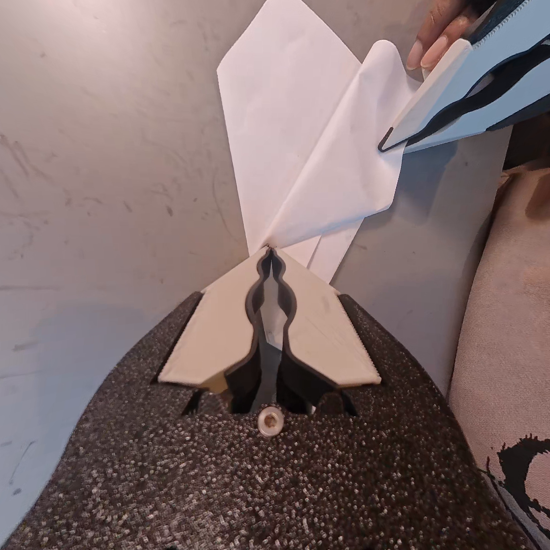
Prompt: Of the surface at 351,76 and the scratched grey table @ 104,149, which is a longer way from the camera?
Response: The surface at 351,76.

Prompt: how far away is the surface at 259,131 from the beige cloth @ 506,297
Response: Roughly 0.229 metres in a straight line.

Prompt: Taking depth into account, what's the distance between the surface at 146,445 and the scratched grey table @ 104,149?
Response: Around 0.147 metres, point to point.

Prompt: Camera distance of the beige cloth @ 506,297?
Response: Its depth is about 0.185 metres.

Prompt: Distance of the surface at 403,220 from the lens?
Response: Depth: 0.193 metres.

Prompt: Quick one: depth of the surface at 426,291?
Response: It's about 0.200 metres away.

